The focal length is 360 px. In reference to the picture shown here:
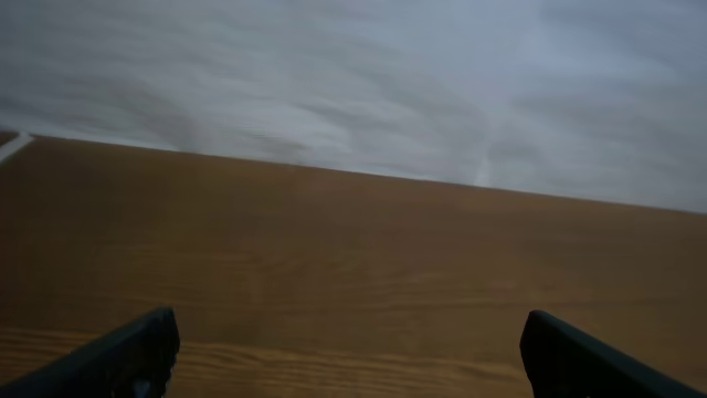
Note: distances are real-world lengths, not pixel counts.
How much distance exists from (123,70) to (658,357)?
78.5 centimetres

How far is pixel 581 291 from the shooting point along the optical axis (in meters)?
0.436

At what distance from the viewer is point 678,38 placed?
1.754ft

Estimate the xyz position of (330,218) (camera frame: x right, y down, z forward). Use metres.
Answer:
(-0.021, 0.026, 0.509)

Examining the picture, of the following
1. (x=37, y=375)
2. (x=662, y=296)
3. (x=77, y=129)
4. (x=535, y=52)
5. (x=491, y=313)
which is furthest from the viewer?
(x=77, y=129)

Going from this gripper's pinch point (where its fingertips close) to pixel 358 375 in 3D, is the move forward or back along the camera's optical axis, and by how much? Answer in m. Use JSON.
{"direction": "forward", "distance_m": 0.207}

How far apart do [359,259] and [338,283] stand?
53 mm

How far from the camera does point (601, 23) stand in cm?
52.9

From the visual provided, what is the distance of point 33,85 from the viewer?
1.869 feet

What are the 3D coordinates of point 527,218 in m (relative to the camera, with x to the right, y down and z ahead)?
(0.297, 0.030, 0.583)

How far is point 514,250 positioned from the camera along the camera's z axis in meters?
0.496

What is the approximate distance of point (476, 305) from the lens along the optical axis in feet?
1.293

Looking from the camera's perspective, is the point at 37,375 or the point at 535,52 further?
the point at 535,52

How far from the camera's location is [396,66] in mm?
563

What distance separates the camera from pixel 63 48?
1.776ft

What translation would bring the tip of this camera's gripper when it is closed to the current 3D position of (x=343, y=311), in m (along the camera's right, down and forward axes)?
(-0.003, 0.077, 0.267)

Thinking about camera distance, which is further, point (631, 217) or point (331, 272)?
point (631, 217)

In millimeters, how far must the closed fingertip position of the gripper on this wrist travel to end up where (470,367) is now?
279

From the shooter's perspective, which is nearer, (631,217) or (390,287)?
(390,287)

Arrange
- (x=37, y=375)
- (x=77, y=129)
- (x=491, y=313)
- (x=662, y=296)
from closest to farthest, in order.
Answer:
(x=37, y=375), (x=491, y=313), (x=662, y=296), (x=77, y=129)

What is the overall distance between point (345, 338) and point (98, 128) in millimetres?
559

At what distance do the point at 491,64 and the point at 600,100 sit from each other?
0.199m

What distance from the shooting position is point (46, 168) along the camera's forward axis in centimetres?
52.9

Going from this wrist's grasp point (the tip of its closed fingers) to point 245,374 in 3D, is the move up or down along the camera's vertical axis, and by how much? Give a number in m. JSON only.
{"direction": "down", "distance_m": 0.108}

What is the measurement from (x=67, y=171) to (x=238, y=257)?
328 millimetres

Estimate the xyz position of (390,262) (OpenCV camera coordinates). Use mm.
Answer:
(55, 77, 440)

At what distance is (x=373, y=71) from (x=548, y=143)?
33.4 centimetres
